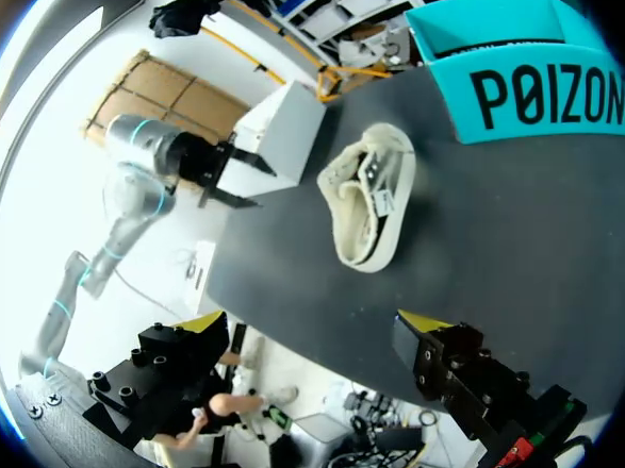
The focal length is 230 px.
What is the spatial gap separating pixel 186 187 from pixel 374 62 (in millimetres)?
2140

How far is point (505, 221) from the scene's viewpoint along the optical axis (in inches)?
8.09

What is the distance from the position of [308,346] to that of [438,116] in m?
0.475

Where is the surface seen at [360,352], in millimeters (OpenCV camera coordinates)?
(69, 170, 287)

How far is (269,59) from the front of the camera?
1.725m

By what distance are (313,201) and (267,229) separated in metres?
0.162

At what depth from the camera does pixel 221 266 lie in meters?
0.720

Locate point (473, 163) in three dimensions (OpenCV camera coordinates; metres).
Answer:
(0.237, -0.105, 0.259)

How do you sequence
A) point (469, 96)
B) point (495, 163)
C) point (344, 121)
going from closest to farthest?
point (469, 96), point (495, 163), point (344, 121)

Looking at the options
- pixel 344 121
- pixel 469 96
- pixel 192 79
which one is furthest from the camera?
pixel 192 79

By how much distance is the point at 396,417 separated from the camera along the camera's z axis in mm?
654

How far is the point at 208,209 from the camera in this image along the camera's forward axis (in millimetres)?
1536

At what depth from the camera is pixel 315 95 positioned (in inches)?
82.34

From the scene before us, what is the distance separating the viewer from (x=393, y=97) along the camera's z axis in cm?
42.9

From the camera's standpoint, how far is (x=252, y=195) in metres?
0.727

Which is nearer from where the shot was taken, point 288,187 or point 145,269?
point 288,187

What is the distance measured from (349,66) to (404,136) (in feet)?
7.864

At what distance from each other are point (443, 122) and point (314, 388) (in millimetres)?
1359

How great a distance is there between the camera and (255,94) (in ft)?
5.662

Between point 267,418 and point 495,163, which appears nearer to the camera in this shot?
point 495,163

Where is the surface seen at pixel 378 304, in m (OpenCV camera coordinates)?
(0.093, 0.100, 0.299)

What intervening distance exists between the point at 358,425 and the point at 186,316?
4.462 ft

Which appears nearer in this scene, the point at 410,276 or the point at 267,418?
the point at 410,276
